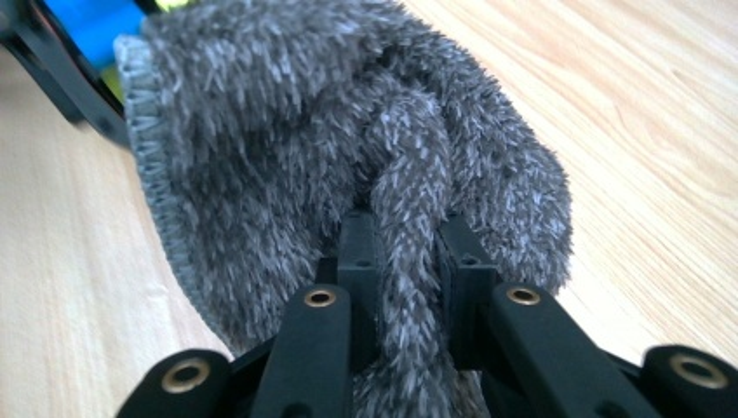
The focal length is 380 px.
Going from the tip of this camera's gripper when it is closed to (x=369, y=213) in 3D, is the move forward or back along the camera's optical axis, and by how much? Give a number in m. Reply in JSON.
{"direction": "back", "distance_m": 0.018}

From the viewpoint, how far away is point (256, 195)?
0.090 meters

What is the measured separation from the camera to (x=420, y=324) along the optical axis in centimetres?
7.5

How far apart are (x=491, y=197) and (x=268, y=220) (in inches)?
2.21

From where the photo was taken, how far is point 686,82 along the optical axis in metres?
0.246

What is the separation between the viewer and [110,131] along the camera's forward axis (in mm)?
190

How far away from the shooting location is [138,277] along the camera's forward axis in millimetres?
168

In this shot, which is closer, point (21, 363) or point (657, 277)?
point (21, 363)

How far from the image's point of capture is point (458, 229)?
0.283 feet

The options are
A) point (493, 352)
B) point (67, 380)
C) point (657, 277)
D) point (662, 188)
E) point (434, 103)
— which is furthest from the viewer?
point (662, 188)

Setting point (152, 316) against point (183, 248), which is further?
point (152, 316)

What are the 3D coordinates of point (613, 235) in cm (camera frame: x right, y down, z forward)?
(12.1, 1.3, 18.5)

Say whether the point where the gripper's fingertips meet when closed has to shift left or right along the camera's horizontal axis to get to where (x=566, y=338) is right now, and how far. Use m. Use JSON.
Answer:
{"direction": "right", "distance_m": 0.021}

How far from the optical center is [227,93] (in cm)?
8.0

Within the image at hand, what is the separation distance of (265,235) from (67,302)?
13.1cm

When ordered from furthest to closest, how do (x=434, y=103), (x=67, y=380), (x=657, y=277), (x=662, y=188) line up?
(x=662, y=188) > (x=657, y=277) > (x=67, y=380) > (x=434, y=103)

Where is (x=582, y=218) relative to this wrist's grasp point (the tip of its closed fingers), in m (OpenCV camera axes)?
(0.099, -0.002, 0.077)

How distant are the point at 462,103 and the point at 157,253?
0.150 metres

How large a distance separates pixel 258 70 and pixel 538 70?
0.225 metres

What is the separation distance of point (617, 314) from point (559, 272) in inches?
3.94

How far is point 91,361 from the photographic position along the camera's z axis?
149 mm

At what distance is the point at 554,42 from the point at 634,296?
0.608ft

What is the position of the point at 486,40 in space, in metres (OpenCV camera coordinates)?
(0.083, -0.118, 0.265)

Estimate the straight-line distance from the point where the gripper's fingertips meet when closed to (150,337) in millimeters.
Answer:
117

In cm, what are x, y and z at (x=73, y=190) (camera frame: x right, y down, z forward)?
(-15.0, -0.9, 19.1)

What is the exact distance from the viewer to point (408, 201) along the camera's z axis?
0.287 feet

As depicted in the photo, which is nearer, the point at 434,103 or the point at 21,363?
the point at 434,103
